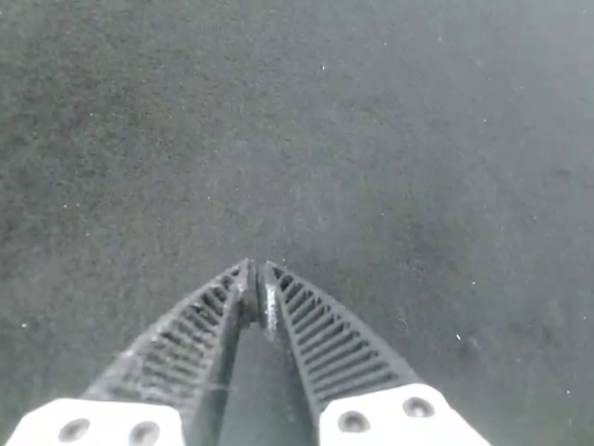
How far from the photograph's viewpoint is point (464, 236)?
19.8cm

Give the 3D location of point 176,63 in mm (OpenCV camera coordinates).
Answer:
(-53, -70, 195)

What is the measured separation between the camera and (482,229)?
0.20m

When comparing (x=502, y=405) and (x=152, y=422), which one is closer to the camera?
(x=152, y=422)

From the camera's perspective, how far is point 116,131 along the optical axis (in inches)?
6.89

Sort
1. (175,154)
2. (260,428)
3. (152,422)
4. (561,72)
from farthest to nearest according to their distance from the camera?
1. (561,72)
2. (175,154)
3. (260,428)
4. (152,422)

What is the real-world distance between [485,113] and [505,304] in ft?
0.34

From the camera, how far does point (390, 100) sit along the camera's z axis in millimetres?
218

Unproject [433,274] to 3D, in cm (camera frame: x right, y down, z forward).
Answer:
(6.3, 2.6, 18.7)

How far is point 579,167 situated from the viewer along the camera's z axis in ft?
0.77

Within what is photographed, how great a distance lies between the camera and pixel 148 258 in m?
0.16

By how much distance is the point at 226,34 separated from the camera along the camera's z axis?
0.21 meters

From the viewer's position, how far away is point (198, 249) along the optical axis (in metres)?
0.17

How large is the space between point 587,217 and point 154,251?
0.22 m

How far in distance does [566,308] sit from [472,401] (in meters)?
0.07

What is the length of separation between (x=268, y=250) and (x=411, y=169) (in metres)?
0.08

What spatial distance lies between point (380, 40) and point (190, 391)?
209mm

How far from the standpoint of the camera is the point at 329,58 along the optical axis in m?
0.22

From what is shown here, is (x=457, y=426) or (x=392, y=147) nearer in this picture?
(x=457, y=426)

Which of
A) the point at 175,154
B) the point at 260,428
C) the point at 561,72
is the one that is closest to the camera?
the point at 260,428

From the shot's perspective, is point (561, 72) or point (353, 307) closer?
point (353, 307)

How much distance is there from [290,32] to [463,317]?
0.529 ft

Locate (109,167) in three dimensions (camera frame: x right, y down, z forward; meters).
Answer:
(-0.073, -0.019, 0.169)
